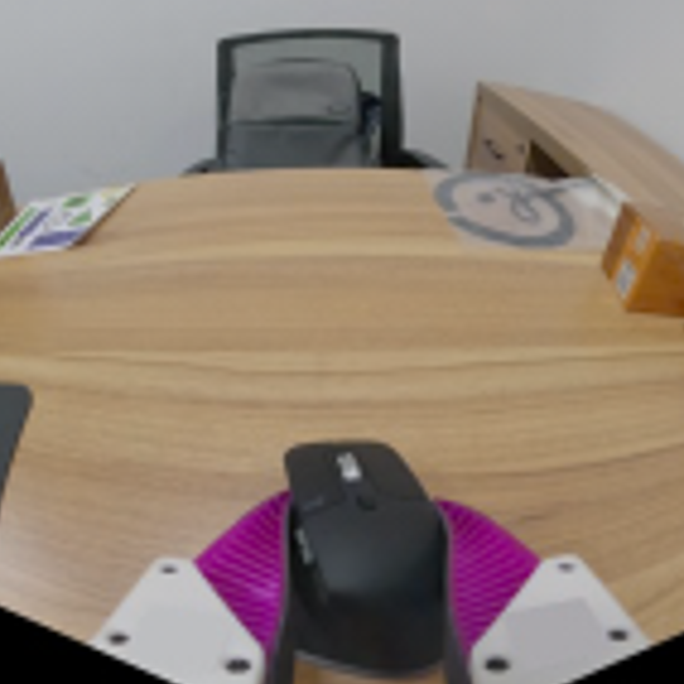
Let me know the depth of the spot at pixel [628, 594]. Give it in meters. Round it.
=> About 0.15 meters
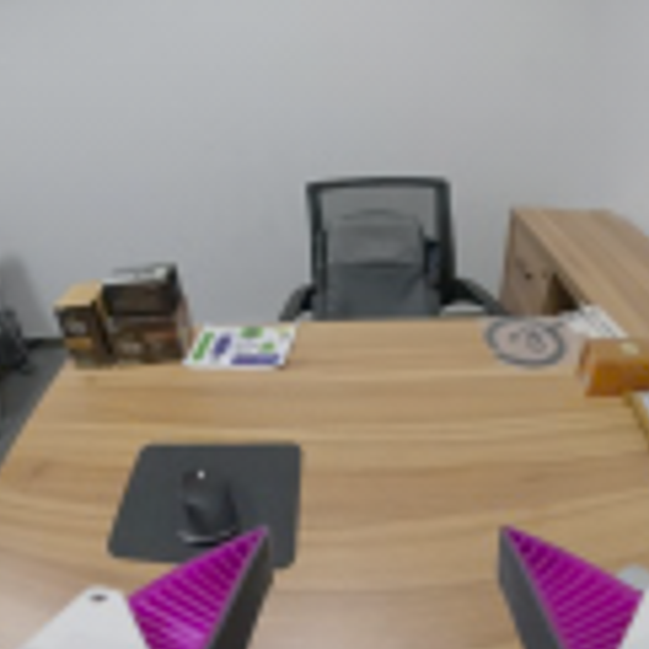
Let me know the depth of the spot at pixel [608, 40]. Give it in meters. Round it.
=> About 1.36 meters
